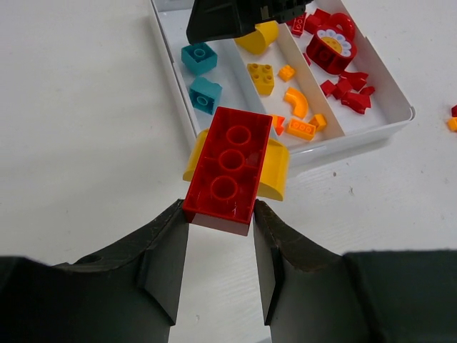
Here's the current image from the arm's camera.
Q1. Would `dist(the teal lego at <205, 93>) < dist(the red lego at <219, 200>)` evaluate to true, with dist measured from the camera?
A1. no

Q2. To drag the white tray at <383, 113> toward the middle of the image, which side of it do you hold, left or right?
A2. left

